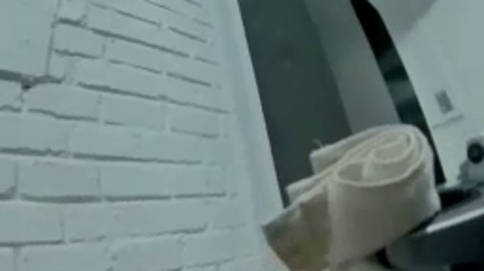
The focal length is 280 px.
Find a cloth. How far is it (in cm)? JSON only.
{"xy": [371, 191], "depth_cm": 13.4}
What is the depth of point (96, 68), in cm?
46.6
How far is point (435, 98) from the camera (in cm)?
255.1
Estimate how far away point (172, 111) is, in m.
0.55
